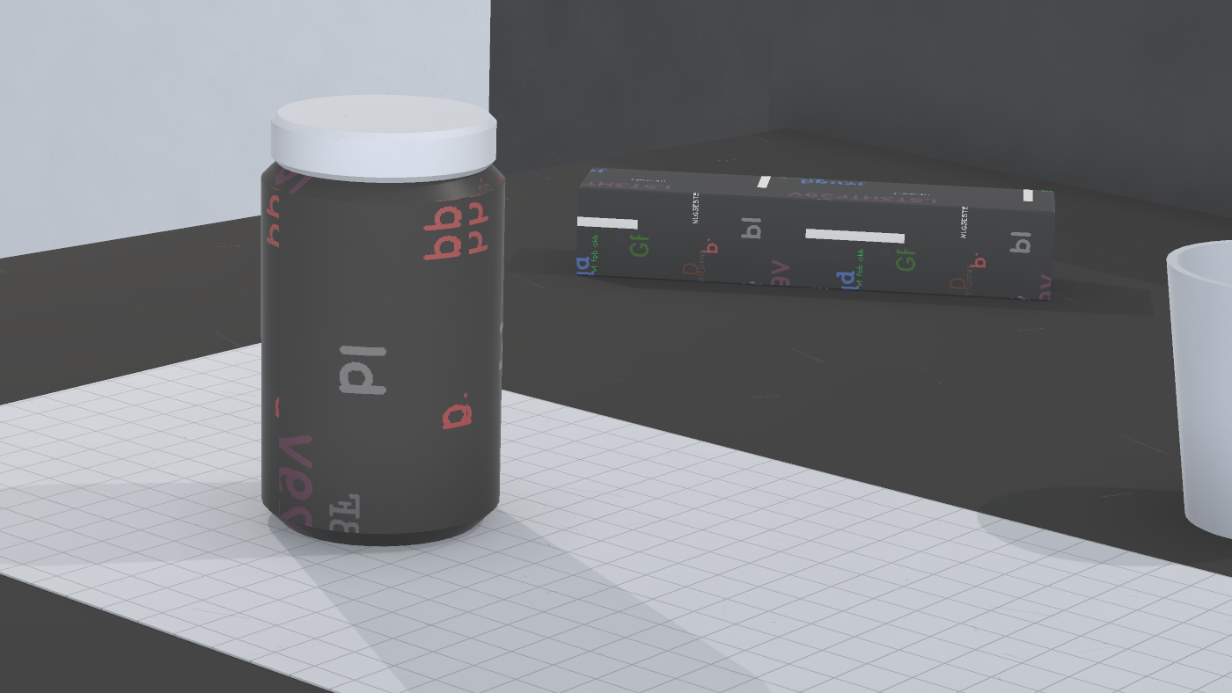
**I'd like the real length of the box at x=816, y=233, please. I need it in cm. Answer in JSON.**
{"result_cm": 19.8}

**What is the length of the jar at x=382, y=318 at its widest or tallest, whichever is longer (cm)? Answer in JSON.**
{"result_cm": 14.0}

**Is the jar at x=382, y=318's width bigger than 4 cm? Answer in JSON.**
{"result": true}

**Next: the jar at x=382, y=318 or the box at x=816, y=233, which is closer to the camera? Answer in JSON.**
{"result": "jar"}

**If you measured straight from the jar at x=382, y=318 to the box at x=816, y=233 with a ruler, what would you get (cm)? Answer in JSON.**
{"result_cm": 39.8}

